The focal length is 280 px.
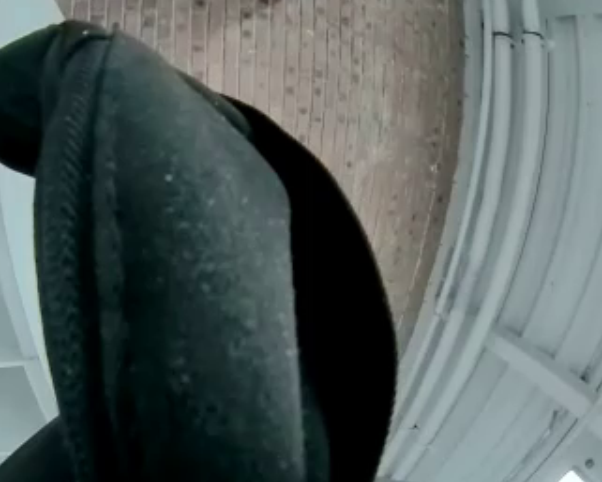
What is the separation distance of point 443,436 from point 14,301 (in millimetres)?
2356

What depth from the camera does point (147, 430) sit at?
0.045m

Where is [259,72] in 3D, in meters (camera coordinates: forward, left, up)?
(1.083, 0.130, 0.661)

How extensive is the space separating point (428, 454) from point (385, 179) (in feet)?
6.024

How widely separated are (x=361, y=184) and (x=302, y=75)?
0.535 metres

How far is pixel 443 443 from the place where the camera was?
1666 millimetres

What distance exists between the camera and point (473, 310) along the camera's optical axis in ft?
5.125

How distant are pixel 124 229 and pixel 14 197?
1.653 ft

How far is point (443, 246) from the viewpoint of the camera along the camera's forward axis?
1.766 m

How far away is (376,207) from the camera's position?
1.467 m

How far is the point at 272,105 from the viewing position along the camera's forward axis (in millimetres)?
1136

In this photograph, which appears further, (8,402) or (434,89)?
(434,89)

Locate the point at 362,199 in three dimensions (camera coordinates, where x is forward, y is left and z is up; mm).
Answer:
(1421, -294, 198)

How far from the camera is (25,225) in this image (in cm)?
34.0

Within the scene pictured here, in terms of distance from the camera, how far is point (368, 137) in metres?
1.362

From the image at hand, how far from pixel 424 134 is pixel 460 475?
228.8cm

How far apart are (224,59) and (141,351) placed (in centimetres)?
122.1

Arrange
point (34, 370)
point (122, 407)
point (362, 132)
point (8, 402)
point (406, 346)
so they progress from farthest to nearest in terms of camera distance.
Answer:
point (406, 346) > point (362, 132) > point (8, 402) > point (34, 370) > point (122, 407)

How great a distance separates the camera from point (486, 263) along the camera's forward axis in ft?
4.993

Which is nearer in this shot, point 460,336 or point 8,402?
point 8,402

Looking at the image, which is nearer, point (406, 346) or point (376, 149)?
point (376, 149)

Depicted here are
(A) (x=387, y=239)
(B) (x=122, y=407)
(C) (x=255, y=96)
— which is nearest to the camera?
(B) (x=122, y=407)

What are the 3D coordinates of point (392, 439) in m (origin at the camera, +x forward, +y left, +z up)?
(1.822, -0.775, -1.425)
